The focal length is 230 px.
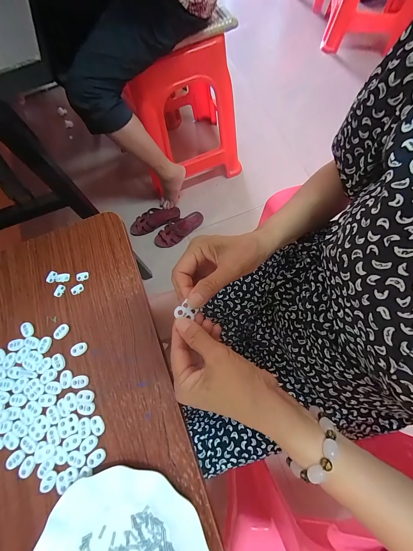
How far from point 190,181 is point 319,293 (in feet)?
2.898

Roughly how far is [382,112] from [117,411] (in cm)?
45.4

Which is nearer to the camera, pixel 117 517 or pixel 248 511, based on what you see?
pixel 117 517

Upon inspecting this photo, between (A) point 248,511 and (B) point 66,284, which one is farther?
(A) point 248,511

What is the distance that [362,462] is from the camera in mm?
195

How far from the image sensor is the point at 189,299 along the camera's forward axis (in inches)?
9.67

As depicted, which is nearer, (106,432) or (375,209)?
(375,209)

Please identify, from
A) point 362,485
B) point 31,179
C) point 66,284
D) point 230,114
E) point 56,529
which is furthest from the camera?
point 230,114

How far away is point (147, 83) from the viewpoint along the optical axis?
66.0cm

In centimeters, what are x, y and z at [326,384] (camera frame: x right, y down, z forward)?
(18.1, 16.3, 34.7)

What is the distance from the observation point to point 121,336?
0.333 m

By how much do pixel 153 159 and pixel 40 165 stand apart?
1.466 feet

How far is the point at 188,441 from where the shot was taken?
28.5 centimetres

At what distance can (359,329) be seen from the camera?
211 millimetres

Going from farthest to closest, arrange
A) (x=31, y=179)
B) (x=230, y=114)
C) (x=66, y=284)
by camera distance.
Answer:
1. (x=230, y=114)
2. (x=31, y=179)
3. (x=66, y=284)

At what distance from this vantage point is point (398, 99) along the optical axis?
0.216 metres

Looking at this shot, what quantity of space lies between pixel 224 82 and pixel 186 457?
1.019m

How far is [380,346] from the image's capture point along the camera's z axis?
186mm

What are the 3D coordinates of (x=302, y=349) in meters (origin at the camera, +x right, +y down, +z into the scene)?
(0.149, 0.114, 0.358)

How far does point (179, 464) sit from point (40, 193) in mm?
501

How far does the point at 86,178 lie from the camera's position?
1.138 meters

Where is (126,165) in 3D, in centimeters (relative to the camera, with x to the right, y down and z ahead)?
(-38.4, -52.7, 110.7)

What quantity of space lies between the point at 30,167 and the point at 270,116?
149.7 cm
